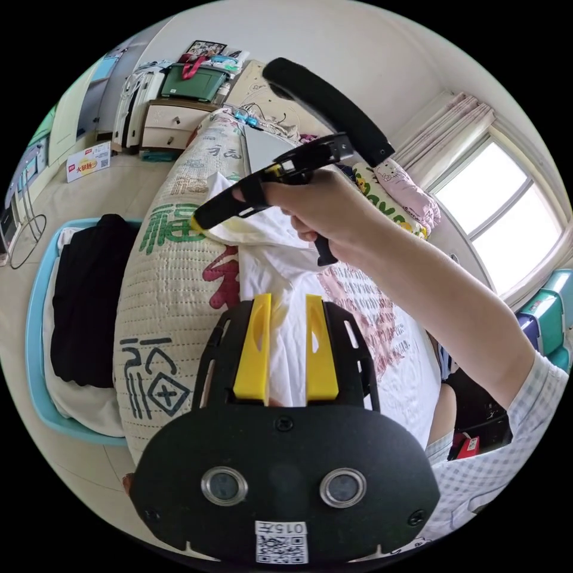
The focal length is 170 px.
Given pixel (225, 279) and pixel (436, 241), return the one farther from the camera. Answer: The more distant is pixel (436, 241).
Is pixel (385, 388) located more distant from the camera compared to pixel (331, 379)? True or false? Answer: true
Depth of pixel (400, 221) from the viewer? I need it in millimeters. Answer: 1067 mm from the camera.
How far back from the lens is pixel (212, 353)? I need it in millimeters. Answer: That's 75 mm.
